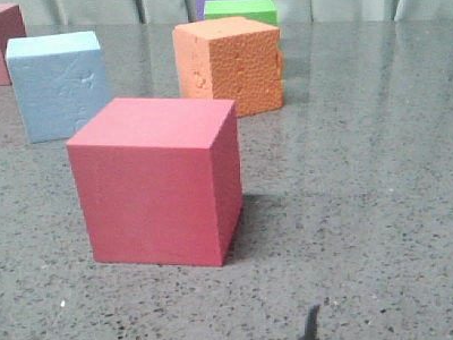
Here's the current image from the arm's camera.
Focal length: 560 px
(1) To grab the large red cube @ (154, 161) from the side while staying clear of the smoother block @ (230, 56), approach from its right or left side, camera's view?
[A] right
[B] left
Solution: B
(2) Is the large red cube @ (154, 161) more or less of a hazard to an arm working on the left side of the view than to one on the right?
[A] more
[B] less
Solution: A
(3) In standard image coordinates, where y grows downward, which of the large red cube @ (154, 161) or the blue block @ (58, 76) has the smaller y value?
[A] the blue block
[B] the large red cube
Solution: A
(4) To bring the blue block @ (58, 76) toward the bumpy top block @ (255, 8), should the gripper drag it rightward in the image?
[A] yes
[B] no
Solution: A
(5) If the camera may only move in a straight line, which of the smoother block @ (230, 56) or the large red cube @ (154, 161) is the shorter trip to bump?
[A] the large red cube
[B] the smoother block
Solution: A
